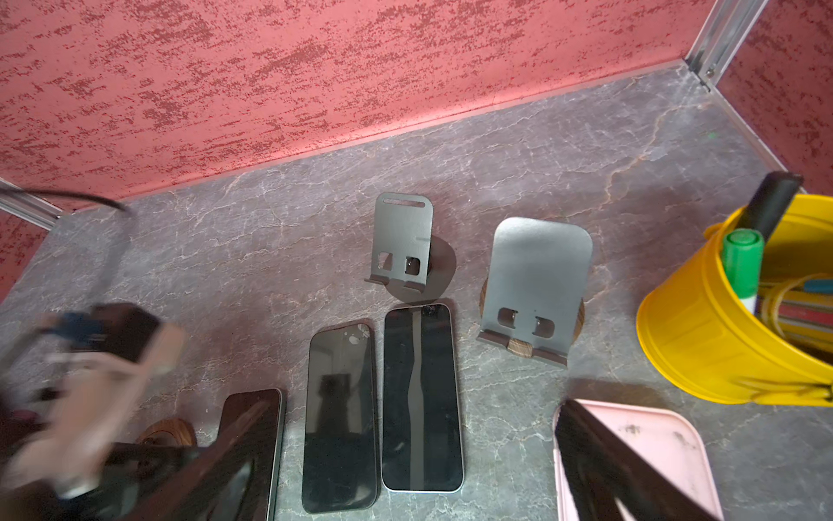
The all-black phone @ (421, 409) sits 26 centimetres from the camera.
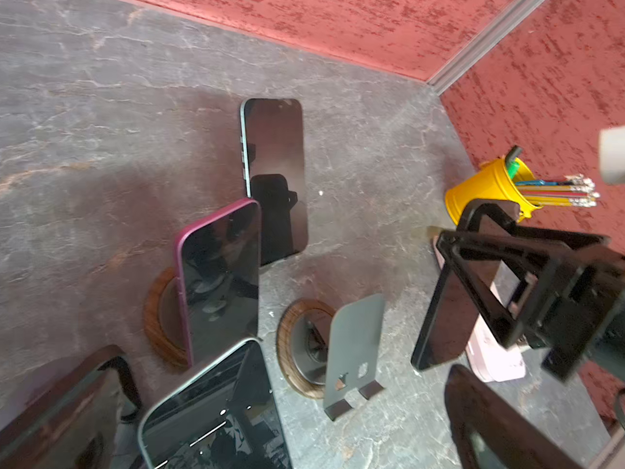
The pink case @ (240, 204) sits 23 centimetres from the camera.
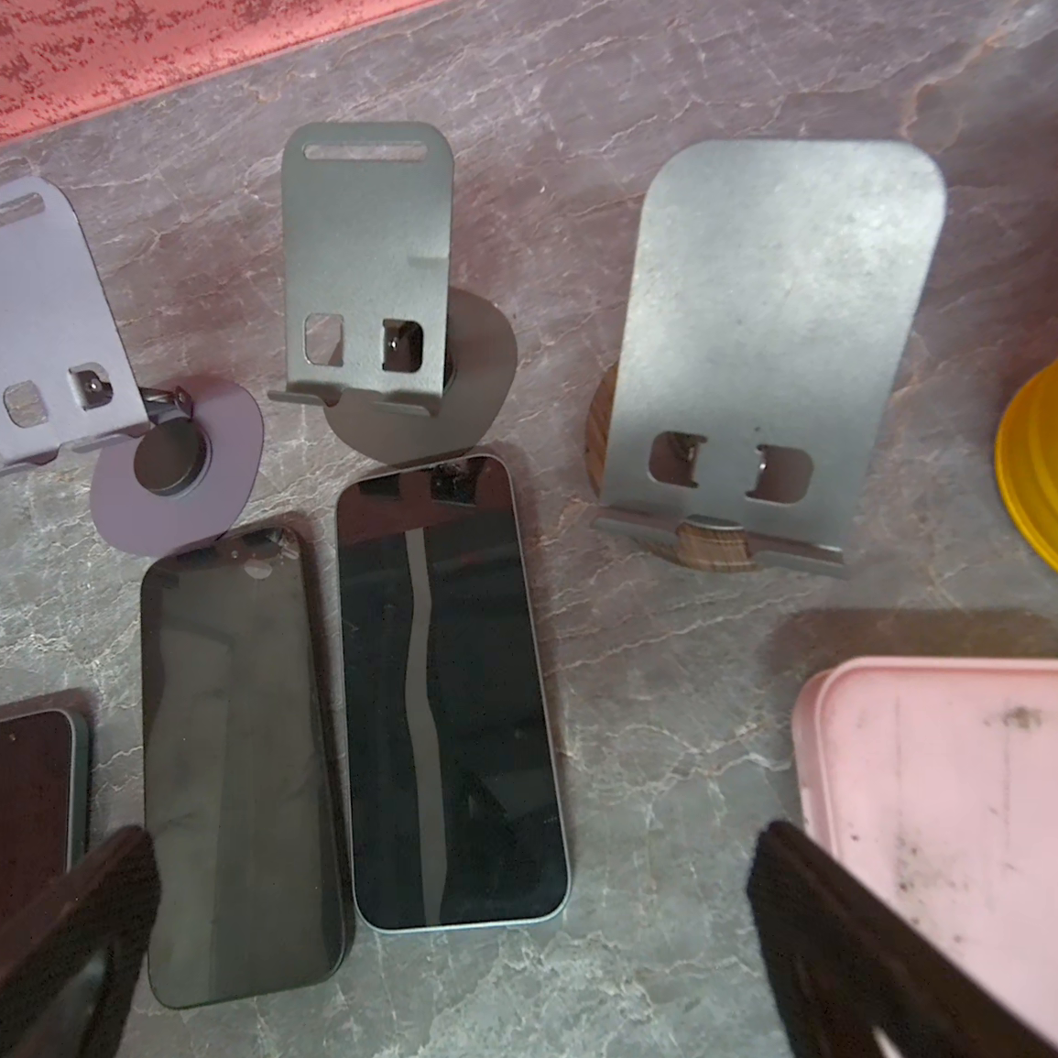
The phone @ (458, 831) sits 20 centimetres from the camera.
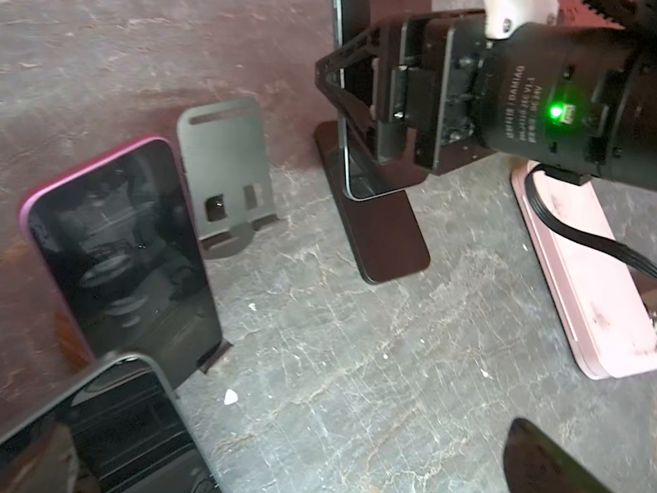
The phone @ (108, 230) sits 19 centimetres from the camera.
